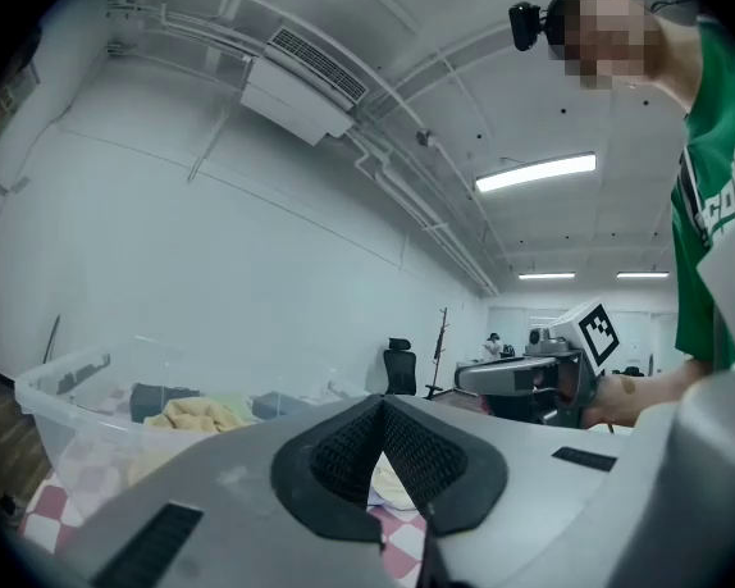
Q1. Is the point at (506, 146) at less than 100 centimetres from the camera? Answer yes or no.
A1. no

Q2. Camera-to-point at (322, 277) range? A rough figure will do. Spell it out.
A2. one hundred ninety-seven centimetres

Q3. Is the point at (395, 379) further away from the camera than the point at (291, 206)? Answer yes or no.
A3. yes

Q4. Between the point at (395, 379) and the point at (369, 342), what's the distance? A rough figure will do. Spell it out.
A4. fifty-five centimetres

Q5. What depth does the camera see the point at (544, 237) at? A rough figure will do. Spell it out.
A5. three hundred fifteen centimetres

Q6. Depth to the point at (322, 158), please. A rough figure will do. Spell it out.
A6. one hundred ninety-four centimetres

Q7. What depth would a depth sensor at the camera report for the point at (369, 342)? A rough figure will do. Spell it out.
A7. two hundred thirty-six centimetres

